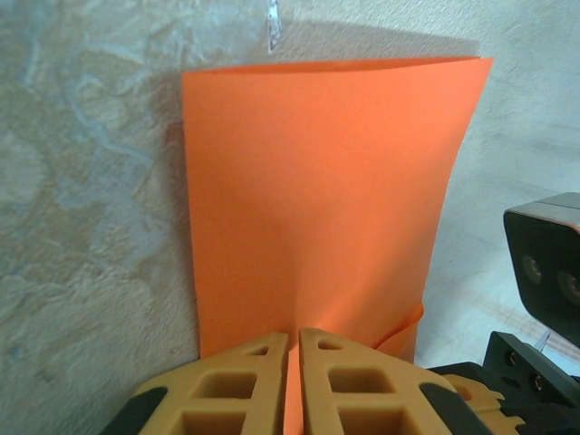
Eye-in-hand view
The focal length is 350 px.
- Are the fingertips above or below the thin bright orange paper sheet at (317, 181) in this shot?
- Below
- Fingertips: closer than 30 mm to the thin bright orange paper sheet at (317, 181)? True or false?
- False
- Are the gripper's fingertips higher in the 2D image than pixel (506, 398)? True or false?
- True
